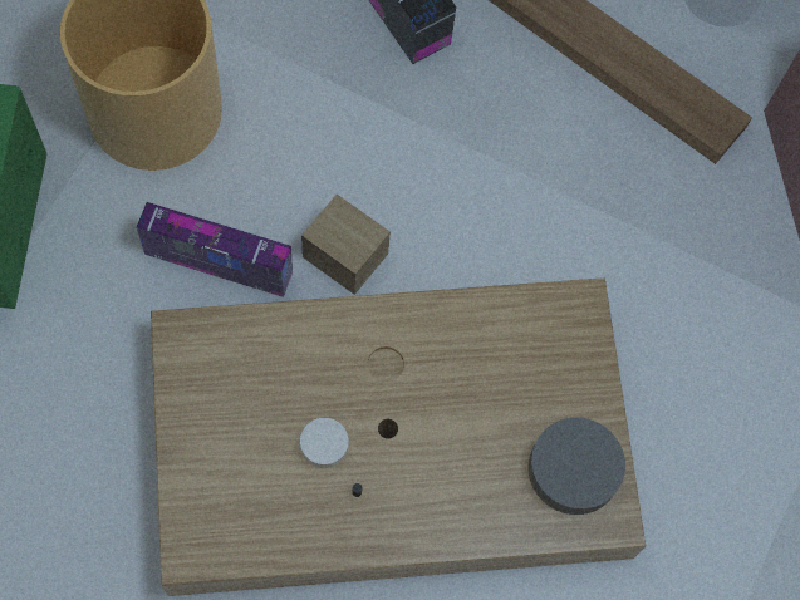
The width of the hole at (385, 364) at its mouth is 17 mm.
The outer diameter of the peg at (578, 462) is 41 mm.
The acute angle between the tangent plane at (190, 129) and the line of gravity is 1°.
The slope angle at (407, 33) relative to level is 90°.
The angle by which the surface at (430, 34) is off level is 90°.
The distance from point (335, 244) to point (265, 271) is 36 mm.
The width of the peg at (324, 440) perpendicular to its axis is 21 mm.
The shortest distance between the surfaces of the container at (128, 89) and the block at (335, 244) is 75 mm.
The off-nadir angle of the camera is 21°.
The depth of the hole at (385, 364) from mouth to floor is 3 mm.
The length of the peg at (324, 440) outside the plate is 7 mm.
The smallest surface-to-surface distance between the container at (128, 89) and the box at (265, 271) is 32 mm.
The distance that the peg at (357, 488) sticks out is 8 mm.
